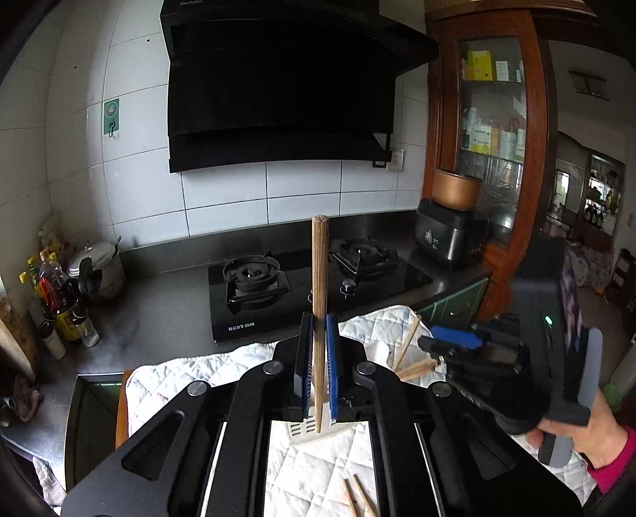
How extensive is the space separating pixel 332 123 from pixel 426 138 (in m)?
0.628

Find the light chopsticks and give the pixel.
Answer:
(415,368)

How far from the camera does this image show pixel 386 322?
2.007 ft

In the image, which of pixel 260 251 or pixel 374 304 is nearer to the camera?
pixel 374 304

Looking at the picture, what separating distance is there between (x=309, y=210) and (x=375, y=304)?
0.525 metres

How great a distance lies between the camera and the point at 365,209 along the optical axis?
3.839ft

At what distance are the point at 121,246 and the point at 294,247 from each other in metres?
0.766

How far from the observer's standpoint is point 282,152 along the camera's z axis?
0.828 meters

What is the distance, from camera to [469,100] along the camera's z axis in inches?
34.44

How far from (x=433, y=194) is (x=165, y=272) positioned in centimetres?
116.6

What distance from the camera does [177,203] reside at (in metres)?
0.804

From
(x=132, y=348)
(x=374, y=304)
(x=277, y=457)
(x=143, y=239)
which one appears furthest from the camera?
(x=143, y=239)

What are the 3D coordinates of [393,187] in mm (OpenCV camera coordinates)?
(371, -357, 1182)

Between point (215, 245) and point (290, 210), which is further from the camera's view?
point (290, 210)

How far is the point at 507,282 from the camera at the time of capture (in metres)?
0.881

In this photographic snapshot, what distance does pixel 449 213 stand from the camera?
862 millimetres

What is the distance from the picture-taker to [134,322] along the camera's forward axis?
57.4cm

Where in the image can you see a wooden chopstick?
(319, 278)

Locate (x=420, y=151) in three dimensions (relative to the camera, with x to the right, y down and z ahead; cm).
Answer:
(53.9, -57.2, 115.8)
